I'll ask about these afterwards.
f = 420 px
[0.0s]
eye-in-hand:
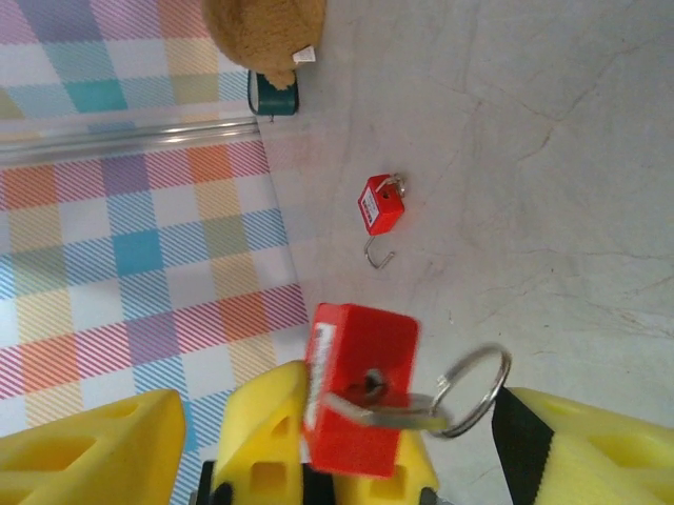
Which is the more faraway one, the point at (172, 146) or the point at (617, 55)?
the point at (172, 146)
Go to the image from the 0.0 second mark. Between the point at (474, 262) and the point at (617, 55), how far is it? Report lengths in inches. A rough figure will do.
6 in
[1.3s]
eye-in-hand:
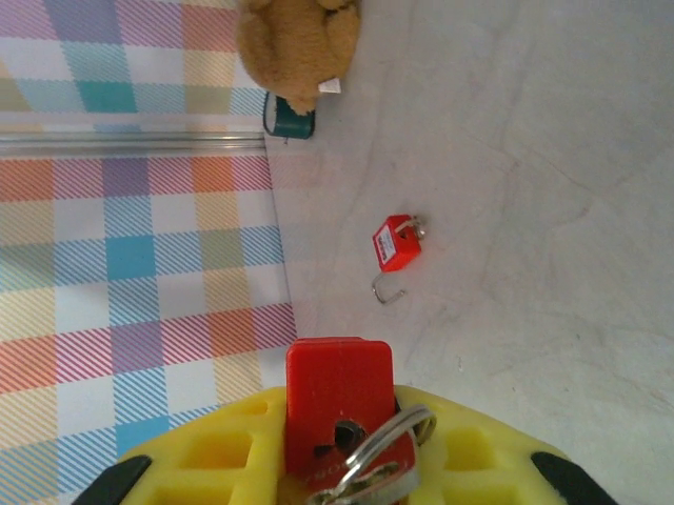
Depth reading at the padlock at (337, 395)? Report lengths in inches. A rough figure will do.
3 in
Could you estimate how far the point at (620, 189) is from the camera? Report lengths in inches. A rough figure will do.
8 in
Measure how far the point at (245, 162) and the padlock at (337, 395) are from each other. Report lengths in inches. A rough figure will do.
36 in
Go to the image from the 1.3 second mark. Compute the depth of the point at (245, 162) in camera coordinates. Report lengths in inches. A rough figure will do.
37 in
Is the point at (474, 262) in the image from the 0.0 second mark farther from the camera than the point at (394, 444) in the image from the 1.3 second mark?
yes
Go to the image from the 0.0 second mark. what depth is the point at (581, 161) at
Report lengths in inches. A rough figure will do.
7 in
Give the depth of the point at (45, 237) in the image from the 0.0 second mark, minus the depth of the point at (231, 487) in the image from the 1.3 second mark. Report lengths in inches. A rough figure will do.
29 in
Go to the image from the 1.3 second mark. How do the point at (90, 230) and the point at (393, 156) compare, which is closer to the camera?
the point at (393, 156)
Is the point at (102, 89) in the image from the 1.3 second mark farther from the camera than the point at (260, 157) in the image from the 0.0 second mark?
no
